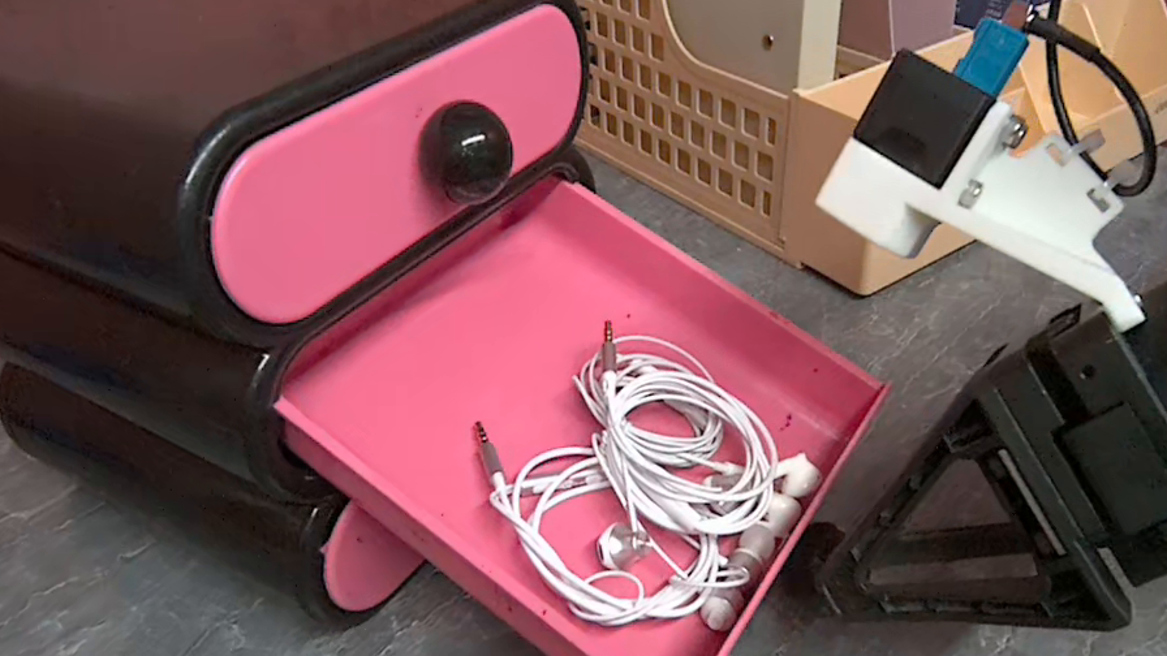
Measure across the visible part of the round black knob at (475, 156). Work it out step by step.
Real span ≈ 2.9 cm
Edge pixels: (432, 118), (503, 182)
Span in the image = √((503 - 432)² + (182 - 118)²) = 96 px
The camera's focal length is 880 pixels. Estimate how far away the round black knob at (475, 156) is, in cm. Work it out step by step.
Distance = focal length · real span / span in the image = 880 · 2.9 / 96 = 26.6 cm
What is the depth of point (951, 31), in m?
0.543
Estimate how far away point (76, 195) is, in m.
0.251
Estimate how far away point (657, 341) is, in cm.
36.0
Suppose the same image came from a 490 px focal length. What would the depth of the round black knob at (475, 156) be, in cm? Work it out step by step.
Distance = focal length · real span / span in the image = 490 · 2.9 / 96 = 14.8 cm
